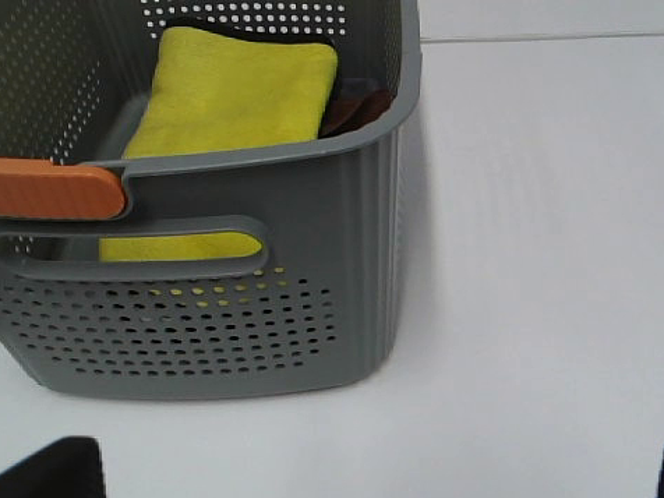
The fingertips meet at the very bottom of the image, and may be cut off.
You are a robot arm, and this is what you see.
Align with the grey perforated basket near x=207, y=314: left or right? left
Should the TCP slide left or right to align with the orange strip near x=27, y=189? left
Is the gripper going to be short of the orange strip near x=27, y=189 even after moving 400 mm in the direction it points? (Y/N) N
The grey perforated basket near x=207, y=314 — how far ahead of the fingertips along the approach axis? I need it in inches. about 8.4 in
